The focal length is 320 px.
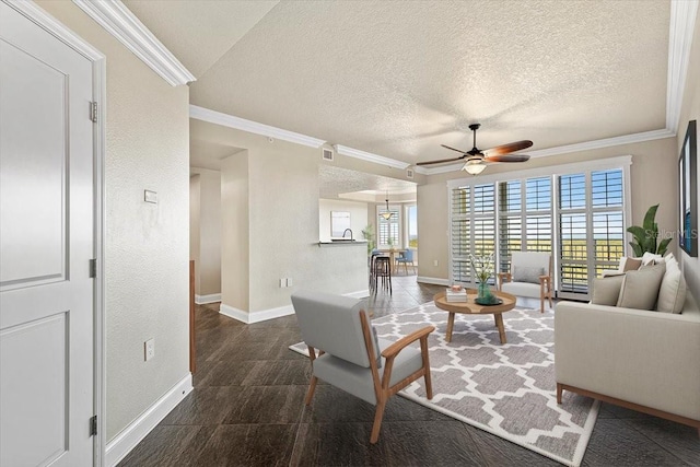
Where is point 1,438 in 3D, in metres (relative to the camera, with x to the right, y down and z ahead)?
(-1.34, 0.79, 1.23)

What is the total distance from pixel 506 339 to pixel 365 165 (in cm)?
385

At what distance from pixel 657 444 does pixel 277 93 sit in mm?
4029

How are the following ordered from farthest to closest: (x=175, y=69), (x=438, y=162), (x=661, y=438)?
(x=438, y=162)
(x=175, y=69)
(x=661, y=438)

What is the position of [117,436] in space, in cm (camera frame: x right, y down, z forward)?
(-129, 113, 178)

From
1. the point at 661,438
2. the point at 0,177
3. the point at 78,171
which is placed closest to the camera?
the point at 0,177

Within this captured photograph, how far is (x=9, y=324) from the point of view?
1268 mm

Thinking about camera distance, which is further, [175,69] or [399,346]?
[175,69]

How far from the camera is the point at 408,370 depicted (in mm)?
2113

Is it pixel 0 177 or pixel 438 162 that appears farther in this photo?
pixel 438 162

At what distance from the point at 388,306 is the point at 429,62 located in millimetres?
3622

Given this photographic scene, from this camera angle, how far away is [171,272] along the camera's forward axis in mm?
2346

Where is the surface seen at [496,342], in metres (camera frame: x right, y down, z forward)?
(1.59, 1.19, 3.49)

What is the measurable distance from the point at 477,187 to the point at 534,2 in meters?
4.92

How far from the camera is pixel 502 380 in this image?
2.61 metres

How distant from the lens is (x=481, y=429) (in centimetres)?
197

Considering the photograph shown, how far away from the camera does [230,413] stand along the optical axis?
7.20ft

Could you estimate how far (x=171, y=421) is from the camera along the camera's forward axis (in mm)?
2127

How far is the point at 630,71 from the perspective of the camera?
2984 millimetres

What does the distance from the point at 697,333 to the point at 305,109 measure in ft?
12.6

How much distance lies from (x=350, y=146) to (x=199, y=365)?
3997 mm

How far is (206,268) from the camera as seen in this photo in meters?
5.66

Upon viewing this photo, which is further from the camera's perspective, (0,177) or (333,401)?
(333,401)
